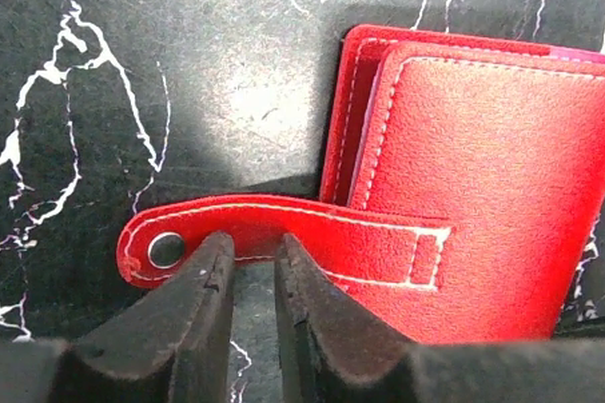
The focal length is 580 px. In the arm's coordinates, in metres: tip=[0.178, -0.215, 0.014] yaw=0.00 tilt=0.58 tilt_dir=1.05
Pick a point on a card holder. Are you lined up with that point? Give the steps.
Card holder: at (480, 124)
Where the gripper would land: (250, 244)
Error right in the picture ≈ 0.050 m
Error up in the picture ≈ 0.033 m
Picture right, in the arm's axes = (cos(yaw), sin(yaw)) = (cos(0.00), sin(0.00)) = (1.000, 0.000)
Picture up, in the arm's axes = (-sin(yaw), cos(yaw)) = (0.000, 1.000)
Move = error right · picture right + error up · picture up = 0.050 · (1.000, 0.000) + 0.033 · (0.000, 1.000) = (0.050, 0.033) m
New position = tip + move = (0.178, -0.215) + (0.050, 0.033) = (0.228, -0.182) m
Length of the move = √(0.050² + 0.033²) = 0.060 m
Lined up (within 0.02 m)? 0.060 ≥ 0.02, so no
